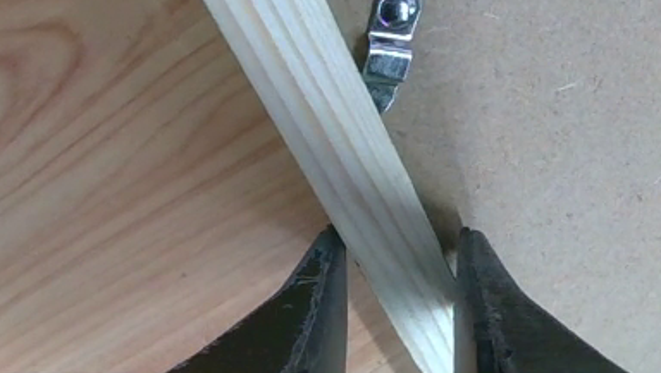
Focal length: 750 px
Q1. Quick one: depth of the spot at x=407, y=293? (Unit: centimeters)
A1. 15.2

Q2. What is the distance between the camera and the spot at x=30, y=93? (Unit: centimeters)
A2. 12.2

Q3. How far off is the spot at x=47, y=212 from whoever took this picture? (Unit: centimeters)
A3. 13.4

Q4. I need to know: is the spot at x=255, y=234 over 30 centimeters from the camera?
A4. no

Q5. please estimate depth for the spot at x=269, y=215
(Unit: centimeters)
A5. 14.8

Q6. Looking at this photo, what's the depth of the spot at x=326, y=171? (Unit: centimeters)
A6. 13.2

